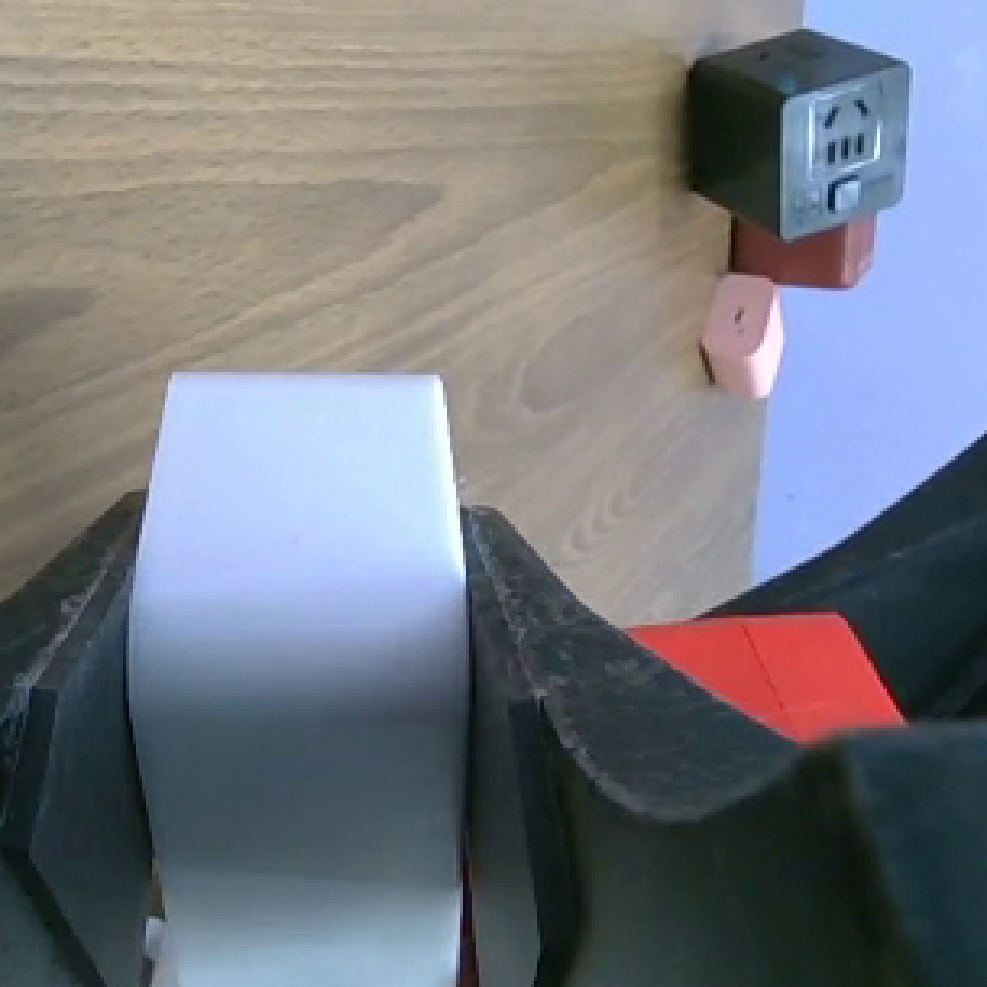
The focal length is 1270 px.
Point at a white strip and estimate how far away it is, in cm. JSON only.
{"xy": [299, 658], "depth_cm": 11.2}
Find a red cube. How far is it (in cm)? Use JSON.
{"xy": [768, 668], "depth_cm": 16.8}
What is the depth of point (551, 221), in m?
0.394
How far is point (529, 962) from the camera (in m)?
0.087
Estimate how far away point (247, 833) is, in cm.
12.3
